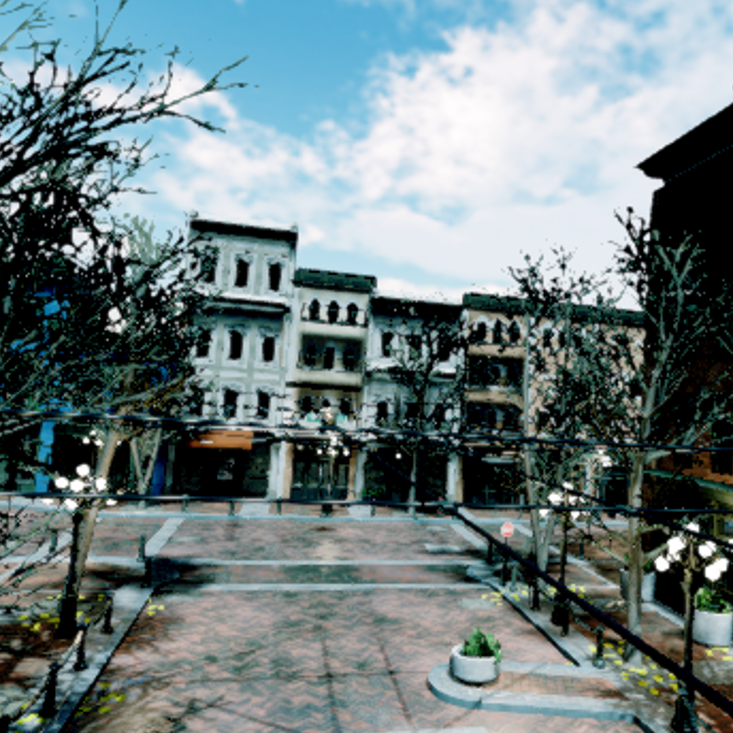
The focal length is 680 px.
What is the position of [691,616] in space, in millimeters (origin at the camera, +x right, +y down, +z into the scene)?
(5920, 4564, 11600)

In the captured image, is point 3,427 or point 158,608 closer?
point 3,427

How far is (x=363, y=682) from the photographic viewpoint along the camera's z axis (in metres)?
14.1

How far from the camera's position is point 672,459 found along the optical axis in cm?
1932

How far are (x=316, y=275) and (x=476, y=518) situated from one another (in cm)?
1525

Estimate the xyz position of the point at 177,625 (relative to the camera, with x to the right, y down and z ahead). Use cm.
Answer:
(-435, 625, 1747)

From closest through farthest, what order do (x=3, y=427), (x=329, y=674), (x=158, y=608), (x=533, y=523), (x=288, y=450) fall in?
(x=3, y=427)
(x=329, y=674)
(x=158, y=608)
(x=533, y=523)
(x=288, y=450)

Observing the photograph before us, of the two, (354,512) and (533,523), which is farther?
(354,512)

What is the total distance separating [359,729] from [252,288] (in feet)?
90.1

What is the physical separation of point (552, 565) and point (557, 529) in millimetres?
8374

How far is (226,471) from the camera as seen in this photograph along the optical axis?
37.8 metres

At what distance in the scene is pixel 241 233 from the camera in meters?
37.0

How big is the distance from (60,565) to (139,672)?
907 centimetres

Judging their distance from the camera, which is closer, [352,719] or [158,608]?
[352,719]

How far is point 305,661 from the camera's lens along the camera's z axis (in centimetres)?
1519

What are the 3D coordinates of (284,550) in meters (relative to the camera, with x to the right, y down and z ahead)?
(-2.76, 6.75, 25.79)

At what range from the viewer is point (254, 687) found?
45.5 feet

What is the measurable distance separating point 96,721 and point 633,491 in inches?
444

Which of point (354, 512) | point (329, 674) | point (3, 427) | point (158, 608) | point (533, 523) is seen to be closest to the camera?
point (3, 427)

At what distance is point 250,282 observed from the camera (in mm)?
36912

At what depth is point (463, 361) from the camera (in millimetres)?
37775

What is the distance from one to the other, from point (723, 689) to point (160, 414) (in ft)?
48.1

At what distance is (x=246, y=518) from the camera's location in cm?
3167
